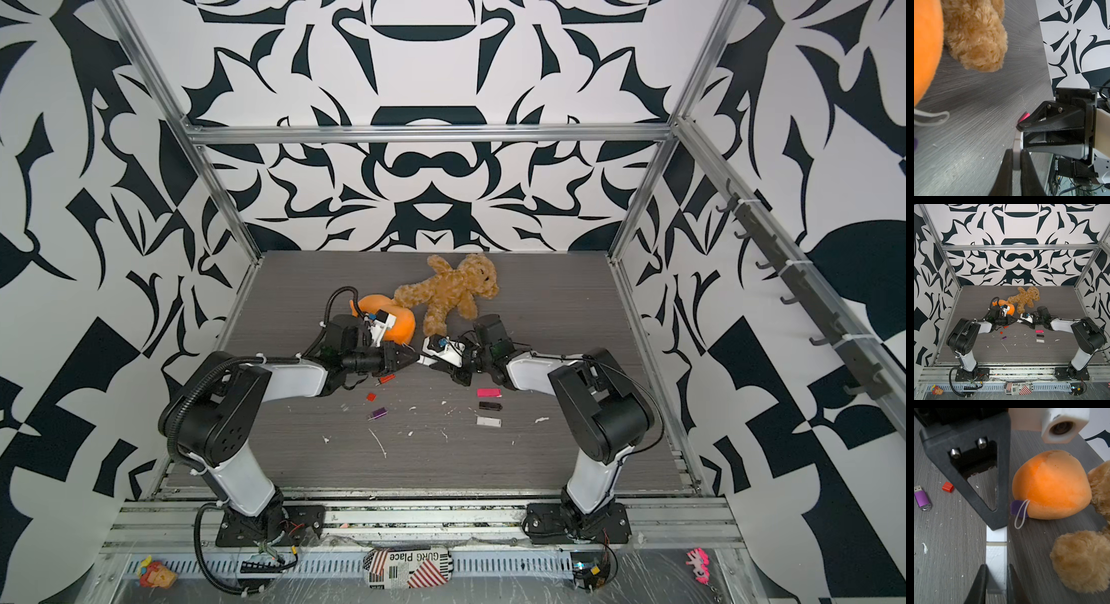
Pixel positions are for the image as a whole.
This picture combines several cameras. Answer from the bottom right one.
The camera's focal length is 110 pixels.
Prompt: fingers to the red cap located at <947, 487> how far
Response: 0.171 metres

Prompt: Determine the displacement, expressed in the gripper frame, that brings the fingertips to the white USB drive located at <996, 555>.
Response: Left 0.002 metres; up 0.014 metres; forward 0.001 metres

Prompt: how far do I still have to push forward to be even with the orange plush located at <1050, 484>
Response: 0.079 metres

